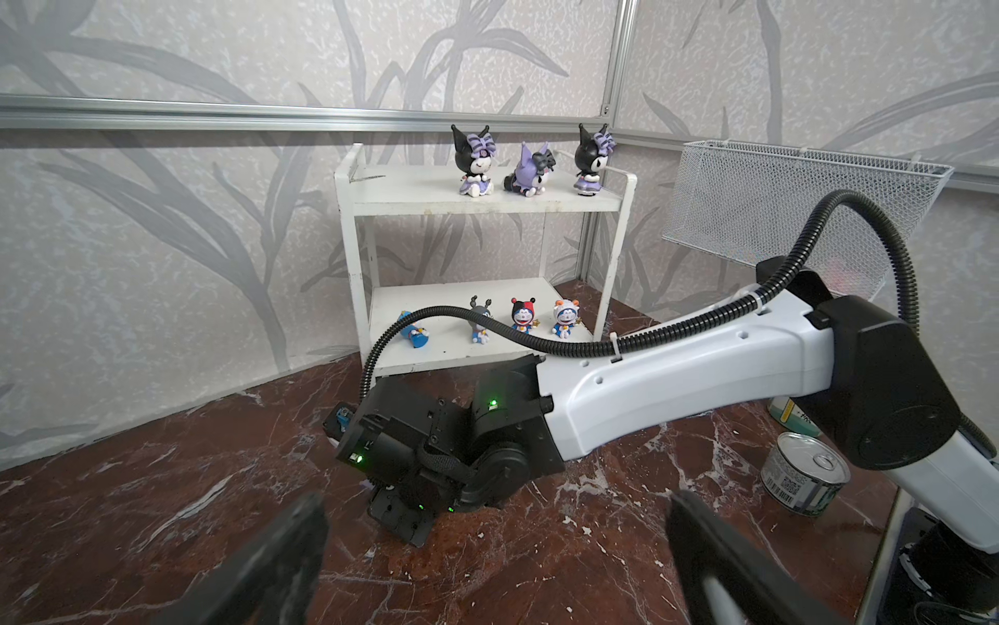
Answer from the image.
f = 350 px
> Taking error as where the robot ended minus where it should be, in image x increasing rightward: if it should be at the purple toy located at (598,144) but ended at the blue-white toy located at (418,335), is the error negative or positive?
Negative
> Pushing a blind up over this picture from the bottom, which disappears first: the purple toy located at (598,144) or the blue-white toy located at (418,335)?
The blue-white toy
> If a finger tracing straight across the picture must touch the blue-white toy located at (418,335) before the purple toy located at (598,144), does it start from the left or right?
Left
